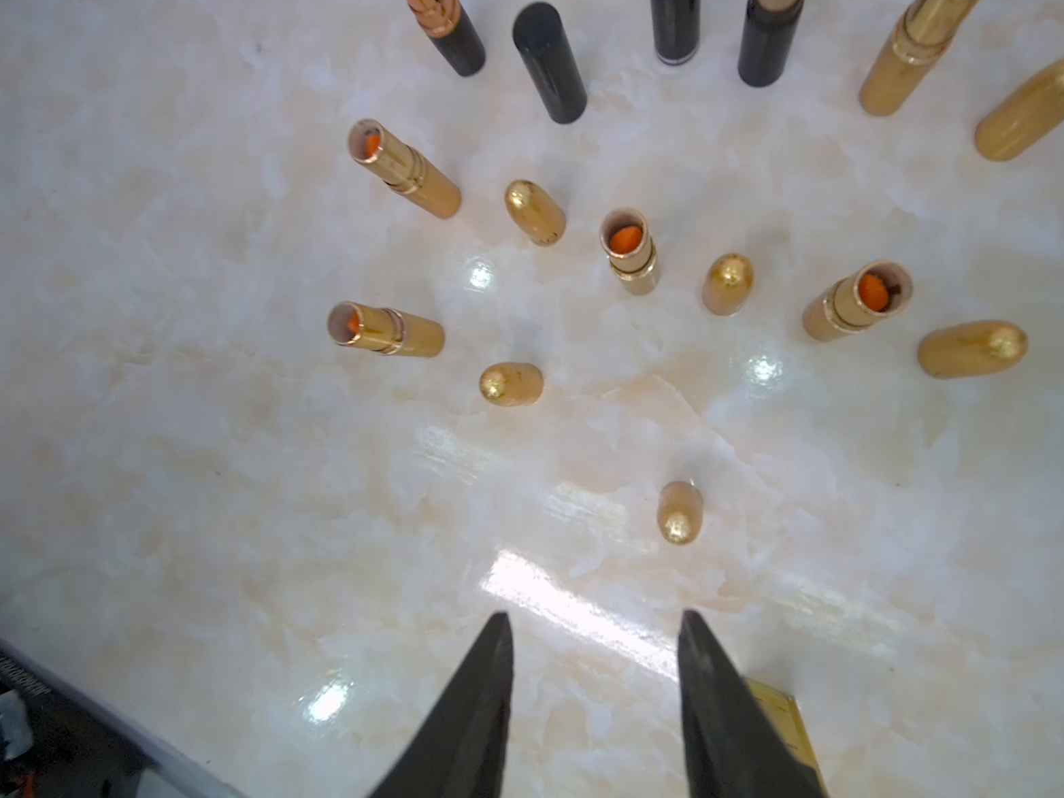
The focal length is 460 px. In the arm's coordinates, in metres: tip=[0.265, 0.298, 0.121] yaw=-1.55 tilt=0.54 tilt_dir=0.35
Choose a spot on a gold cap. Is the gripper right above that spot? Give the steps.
Gold cap: pixel (680, 513)
Where the gripper would land: (644, 519)
Error right in the image: about 0.016 m
Error up in the image: about 0.010 m
Image right, in the arm's axes = (cos(yaw), sin(yaw)) = (cos(-1.55), sin(-1.55)) = (0.021, -1.000)
Image up, in the arm's axes = (-sin(yaw), cos(yaw)) = (1.000, 0.021)
Move = error right * image right + error up * image up = 0.016 * (0.021, -1.000) + 0.010 * (1.000, 0.021) = (0.010, -0.016) m
New position = tip + move = (0.265, 0.298) + (0.010, -0.016) = (0.275, 0.282) m
Distance to move = sqrt(0.010^2 + (-0.016)^2) = 0.019 m
Lined up (within 0.02 m)? 0.019 < 0.02, so yes
